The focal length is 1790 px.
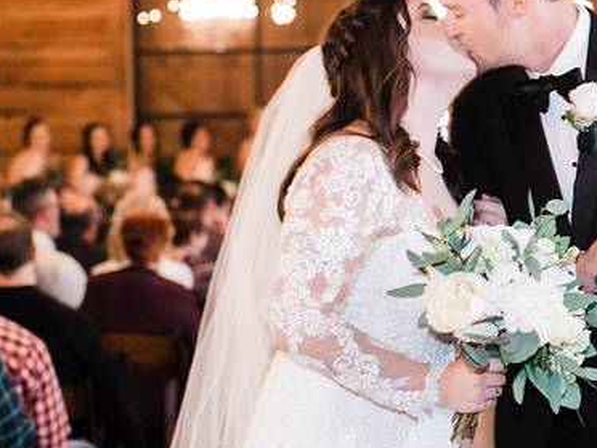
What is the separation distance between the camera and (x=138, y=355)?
6.69m

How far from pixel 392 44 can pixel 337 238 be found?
35 cm

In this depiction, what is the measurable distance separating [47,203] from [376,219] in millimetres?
4959

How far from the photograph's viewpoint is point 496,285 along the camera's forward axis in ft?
8.73

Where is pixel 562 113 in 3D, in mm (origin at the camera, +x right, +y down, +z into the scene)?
(424, -178, 2856)

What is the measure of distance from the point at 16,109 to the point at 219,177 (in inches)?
103

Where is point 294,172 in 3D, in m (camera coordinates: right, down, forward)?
(-0.01, -0.09, 3.22)

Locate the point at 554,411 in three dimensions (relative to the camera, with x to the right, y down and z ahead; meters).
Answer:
(0.39, 0.29, 2.73)

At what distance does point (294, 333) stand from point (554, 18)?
721mm

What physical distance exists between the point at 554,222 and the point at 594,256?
0.08 meters

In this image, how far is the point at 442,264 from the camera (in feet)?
9.05

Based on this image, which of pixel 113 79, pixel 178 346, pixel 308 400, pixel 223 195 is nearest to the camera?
pixel 308 400

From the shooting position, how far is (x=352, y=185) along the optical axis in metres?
3.10

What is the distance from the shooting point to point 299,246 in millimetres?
3116

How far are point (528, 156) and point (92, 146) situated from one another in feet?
41.4

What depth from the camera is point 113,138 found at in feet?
53.1

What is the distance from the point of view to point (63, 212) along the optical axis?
30.8 ft

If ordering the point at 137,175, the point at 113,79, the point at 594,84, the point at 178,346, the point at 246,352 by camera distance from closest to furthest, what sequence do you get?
the point at 594,84, the point at 246,352, the point at 178,346, the point at 137,175, the point at 113,79

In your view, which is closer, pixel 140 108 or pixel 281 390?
pixel 281 390

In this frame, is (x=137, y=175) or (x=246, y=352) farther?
(x=137, y=175)

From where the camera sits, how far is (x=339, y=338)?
3.15 metres

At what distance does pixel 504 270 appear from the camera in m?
2.67
